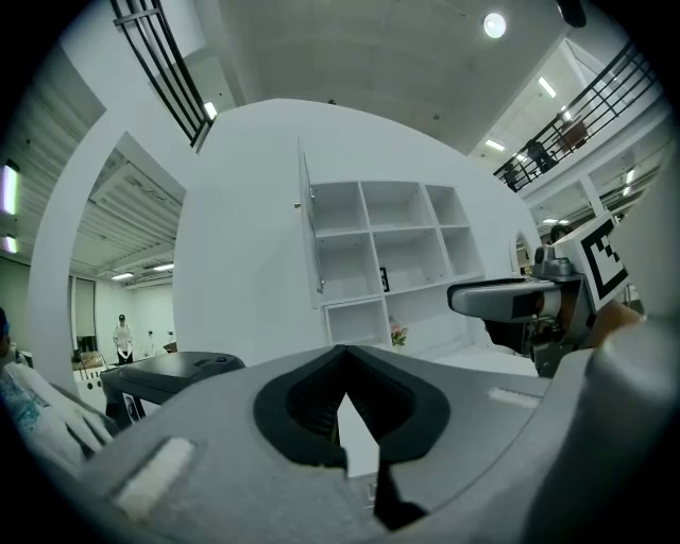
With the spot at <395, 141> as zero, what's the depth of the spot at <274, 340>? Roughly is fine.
around -363 millimeters
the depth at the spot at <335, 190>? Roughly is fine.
around 862 millimeters
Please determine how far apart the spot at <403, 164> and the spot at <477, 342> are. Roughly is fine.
around 1505 millimeters
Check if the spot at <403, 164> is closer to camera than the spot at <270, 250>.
no
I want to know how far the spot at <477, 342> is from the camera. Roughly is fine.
around 867 millimeters
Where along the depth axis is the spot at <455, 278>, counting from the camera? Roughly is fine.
around 761 millimeters
